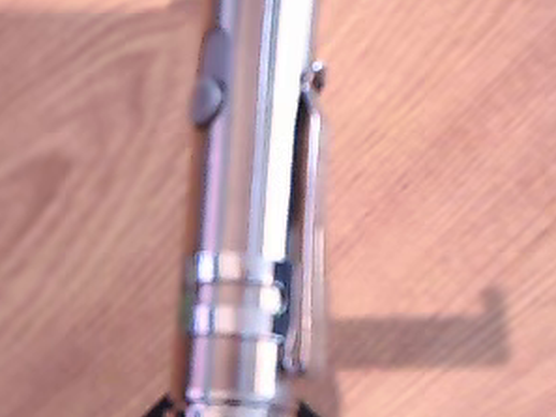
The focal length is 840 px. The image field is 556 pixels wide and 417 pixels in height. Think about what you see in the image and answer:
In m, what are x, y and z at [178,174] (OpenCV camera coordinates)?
(-0.028, -0.010, 0.238)

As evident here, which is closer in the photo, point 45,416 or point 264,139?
point 264,139

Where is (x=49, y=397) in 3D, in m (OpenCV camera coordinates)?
(-0.063, 0.052, 0.227)

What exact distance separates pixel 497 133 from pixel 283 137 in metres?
0.15

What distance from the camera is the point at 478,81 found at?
9.71 inches

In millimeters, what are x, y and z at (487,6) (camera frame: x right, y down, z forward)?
(59, -57, 250)

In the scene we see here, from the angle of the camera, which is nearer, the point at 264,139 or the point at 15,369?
the point at 264,139

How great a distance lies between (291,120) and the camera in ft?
0.36

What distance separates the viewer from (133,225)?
23.5 cm

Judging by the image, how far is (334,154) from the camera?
0.791 feet

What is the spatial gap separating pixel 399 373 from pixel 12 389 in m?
0.11

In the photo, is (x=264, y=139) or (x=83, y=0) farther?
(x=83, y=0)

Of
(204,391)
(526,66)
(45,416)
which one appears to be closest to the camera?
(204,391)

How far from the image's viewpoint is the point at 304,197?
0.358ft

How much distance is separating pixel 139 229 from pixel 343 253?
0.188 feet

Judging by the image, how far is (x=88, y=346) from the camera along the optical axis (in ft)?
0.75

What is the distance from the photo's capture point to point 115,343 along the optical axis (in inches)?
9.06

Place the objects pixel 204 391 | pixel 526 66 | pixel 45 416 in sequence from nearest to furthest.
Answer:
pixel 204 391 < pixel 45 416 < pixel 526 66

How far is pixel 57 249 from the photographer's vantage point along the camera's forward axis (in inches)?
9.16

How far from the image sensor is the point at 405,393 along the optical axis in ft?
0.77

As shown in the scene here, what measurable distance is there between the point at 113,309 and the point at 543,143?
0.423 feet

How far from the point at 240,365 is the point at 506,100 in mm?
170
